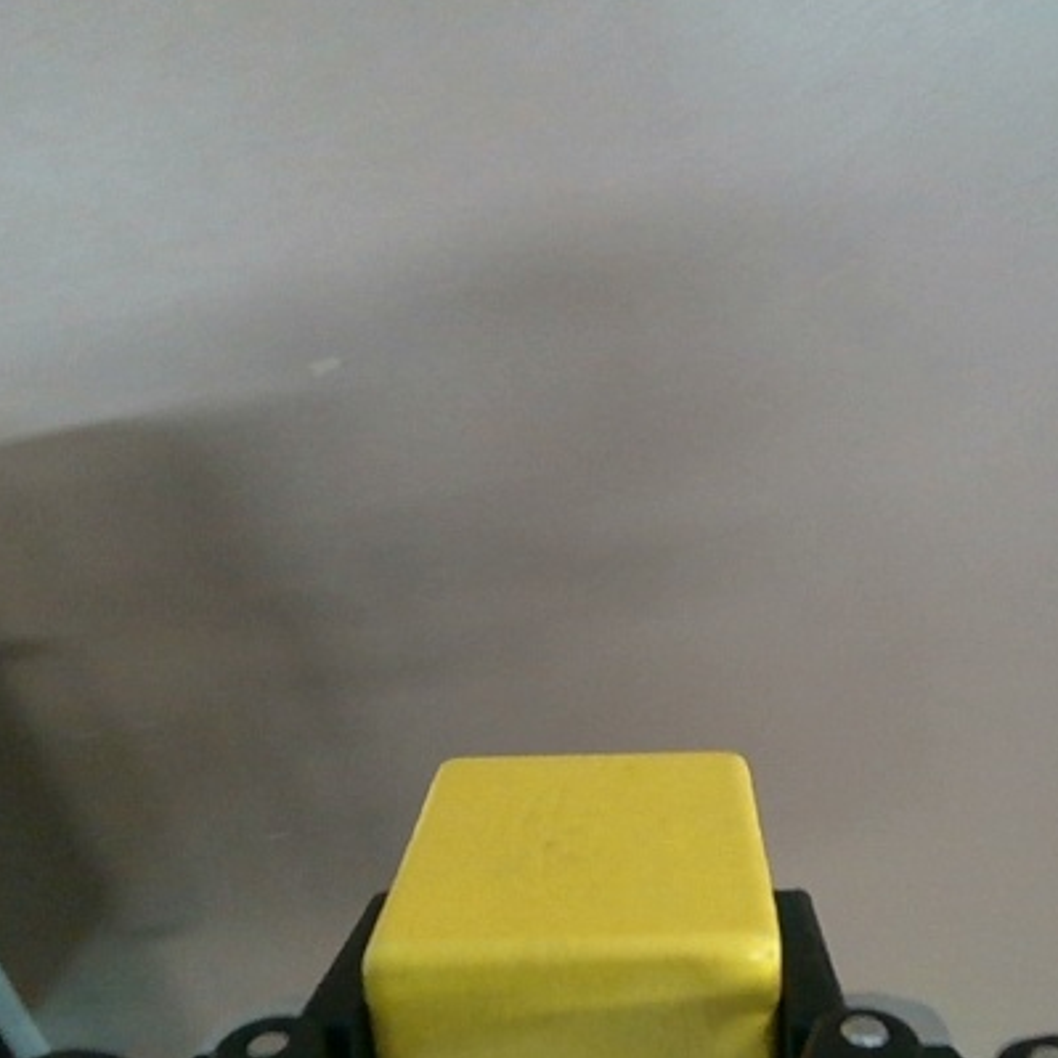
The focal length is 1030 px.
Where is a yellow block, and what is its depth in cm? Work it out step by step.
Position in the image: (574, 963)
Edge pixels: (364, 974), (778, 974)
Apparent size = 778 - 364 = 414 px
Real size: about 5.1 cm
Distance = focal length * real size / apparent size = 1030 * 5.1 / 414 = 12.7 cm
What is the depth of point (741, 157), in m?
0.349
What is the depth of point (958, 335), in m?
0.365
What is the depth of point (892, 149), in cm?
34.3
